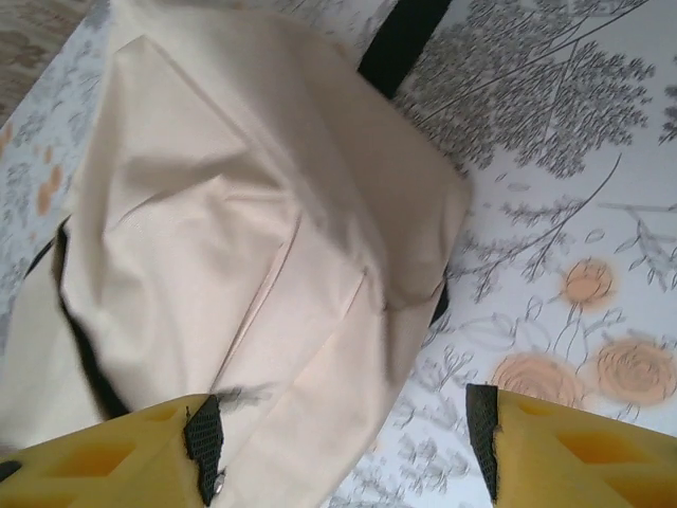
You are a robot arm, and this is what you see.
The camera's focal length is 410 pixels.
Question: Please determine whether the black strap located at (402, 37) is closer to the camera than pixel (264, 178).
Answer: No.

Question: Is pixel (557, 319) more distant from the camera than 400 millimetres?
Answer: No.

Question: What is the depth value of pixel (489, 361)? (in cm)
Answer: 19.9 centimetres.

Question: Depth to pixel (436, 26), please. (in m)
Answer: 0.218 metres.

